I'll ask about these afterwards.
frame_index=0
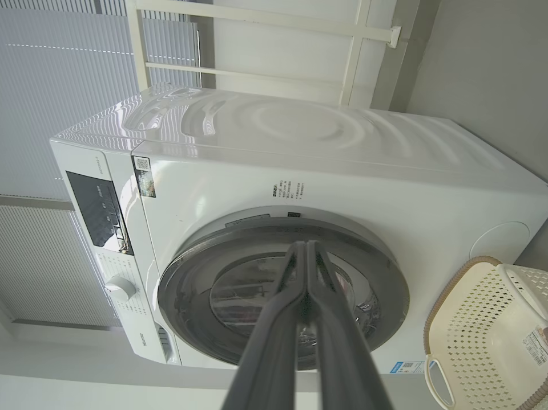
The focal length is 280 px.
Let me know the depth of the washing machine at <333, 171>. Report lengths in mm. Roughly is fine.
423
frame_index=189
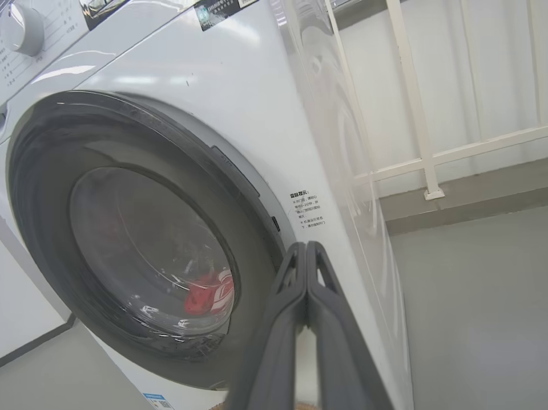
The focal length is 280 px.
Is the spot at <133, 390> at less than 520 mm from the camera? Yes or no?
no
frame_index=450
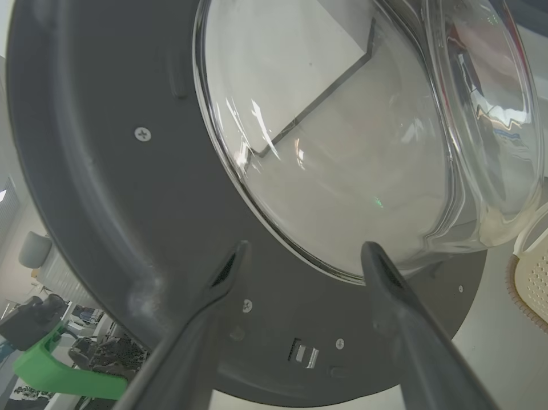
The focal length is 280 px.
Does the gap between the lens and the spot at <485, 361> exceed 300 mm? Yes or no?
yes
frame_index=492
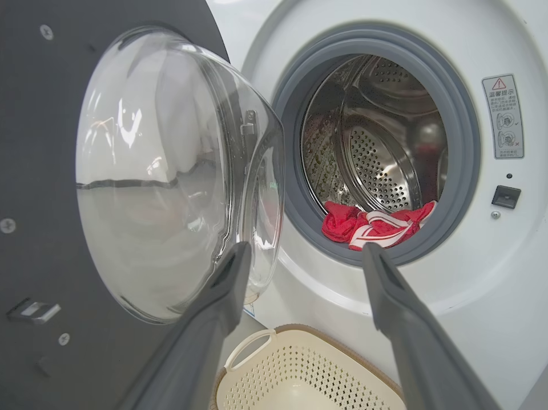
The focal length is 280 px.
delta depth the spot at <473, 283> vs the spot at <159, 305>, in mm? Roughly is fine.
72
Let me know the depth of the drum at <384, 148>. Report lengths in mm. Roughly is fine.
738
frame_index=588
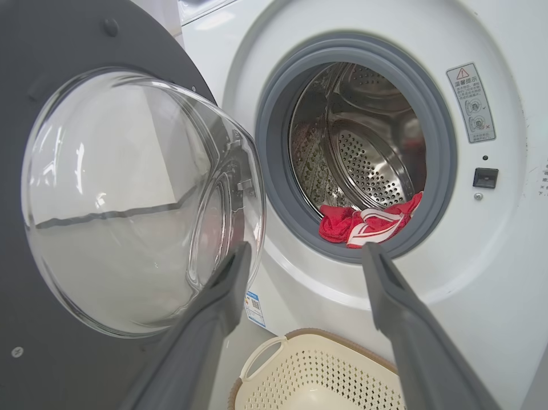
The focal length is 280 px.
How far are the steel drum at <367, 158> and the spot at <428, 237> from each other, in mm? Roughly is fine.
462
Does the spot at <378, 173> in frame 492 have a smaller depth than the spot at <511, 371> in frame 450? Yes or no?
no
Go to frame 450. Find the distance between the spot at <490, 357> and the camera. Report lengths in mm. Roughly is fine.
490
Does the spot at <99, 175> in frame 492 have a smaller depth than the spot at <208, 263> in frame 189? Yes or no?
yes
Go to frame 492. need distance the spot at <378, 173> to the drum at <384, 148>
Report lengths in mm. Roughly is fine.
70
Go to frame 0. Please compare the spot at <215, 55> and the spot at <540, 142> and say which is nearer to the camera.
spot at <540, 142>
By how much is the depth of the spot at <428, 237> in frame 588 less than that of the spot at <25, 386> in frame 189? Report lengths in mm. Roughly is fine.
859
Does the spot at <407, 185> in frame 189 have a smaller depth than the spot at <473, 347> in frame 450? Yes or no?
no
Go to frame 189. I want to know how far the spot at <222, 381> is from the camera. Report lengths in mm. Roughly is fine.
442
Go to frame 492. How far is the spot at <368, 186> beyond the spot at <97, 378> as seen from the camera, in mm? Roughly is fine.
620
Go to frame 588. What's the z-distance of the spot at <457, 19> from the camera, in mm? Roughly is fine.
266
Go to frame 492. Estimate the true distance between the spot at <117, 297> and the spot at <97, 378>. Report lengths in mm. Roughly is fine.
55
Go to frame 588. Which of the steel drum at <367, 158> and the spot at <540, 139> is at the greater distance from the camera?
steel drum at <367, 158>
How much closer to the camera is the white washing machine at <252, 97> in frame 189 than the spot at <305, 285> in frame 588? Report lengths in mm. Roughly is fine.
243
